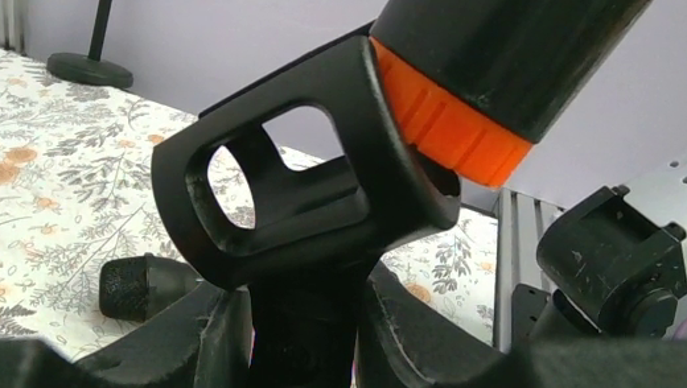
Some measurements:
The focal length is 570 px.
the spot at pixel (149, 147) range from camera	24.2 in
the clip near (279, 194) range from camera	4.1 in
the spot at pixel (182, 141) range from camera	3.8 in
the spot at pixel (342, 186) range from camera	3.8 in
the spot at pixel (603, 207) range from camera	15.6 in
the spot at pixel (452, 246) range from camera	23.3 in
